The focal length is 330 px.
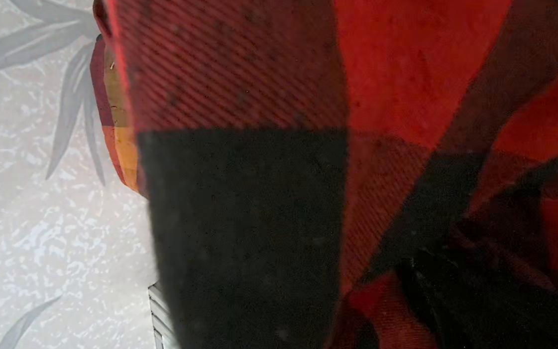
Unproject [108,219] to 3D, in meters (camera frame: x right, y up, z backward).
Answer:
(-0.252, -0.061, -0.483)

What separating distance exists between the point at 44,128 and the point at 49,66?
7.2 cm

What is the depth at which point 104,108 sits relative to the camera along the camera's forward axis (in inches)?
16.05

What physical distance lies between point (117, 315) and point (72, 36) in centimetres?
39.3

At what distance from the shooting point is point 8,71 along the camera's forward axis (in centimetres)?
35.8

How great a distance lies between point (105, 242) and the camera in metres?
0.485

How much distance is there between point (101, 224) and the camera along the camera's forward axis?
47.5cm

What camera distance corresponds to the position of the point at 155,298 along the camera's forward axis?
54.9 centimetres

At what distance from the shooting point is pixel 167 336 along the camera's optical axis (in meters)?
0.547

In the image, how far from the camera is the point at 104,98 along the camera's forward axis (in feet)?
1.315

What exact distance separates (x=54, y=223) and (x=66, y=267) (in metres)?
0.064

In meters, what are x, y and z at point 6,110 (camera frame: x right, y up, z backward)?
(-0.317, 0.070, -0.364)

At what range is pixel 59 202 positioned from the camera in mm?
428

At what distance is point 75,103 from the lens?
0.417m

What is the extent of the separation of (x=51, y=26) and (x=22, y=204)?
0.208m

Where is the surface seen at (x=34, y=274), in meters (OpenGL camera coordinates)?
(-0.319, -0.121, -0.423)
